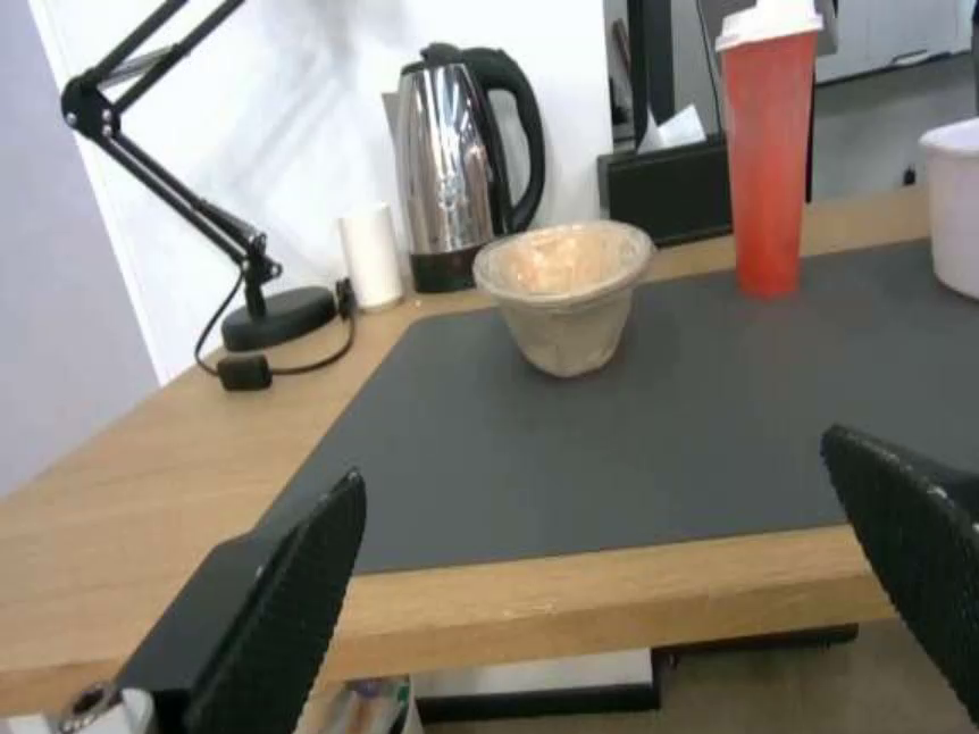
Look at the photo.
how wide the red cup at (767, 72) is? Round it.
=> The breadth of the red cup at (767, 72) is about 6 centimetres.
